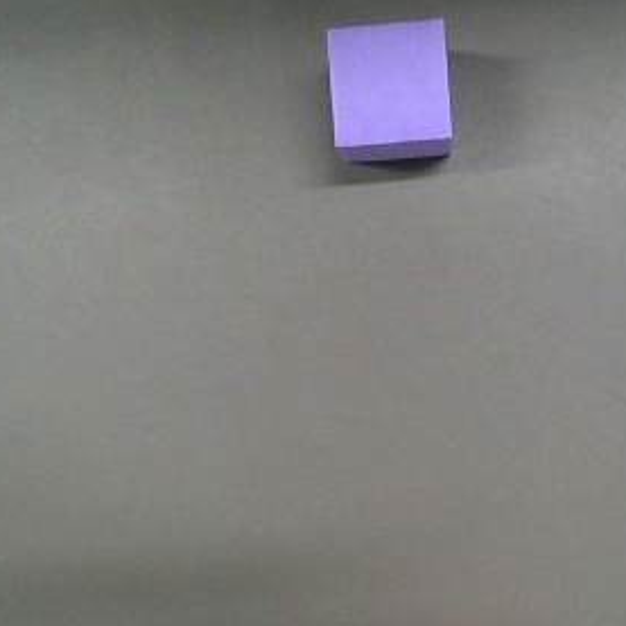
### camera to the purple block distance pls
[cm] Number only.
44.5

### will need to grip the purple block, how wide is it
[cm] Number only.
6.0

